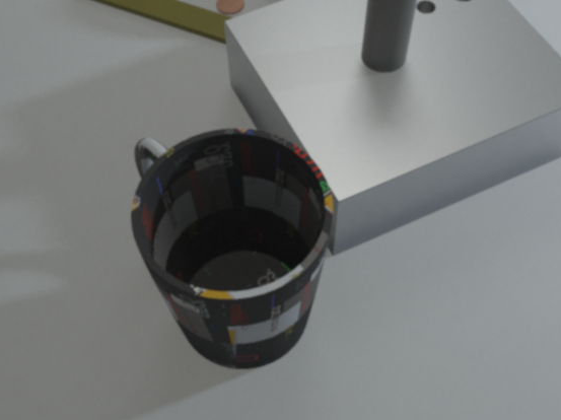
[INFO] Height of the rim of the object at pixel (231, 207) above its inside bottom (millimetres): 101 millimetres
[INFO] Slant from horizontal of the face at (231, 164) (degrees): 86 deg
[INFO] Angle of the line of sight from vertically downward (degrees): 33 deg
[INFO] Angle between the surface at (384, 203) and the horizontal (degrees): 90 deg
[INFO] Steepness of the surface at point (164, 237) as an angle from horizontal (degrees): 85 deg
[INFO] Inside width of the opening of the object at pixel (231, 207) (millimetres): 85 millimetres
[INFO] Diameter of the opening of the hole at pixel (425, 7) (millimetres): 12 millimetres
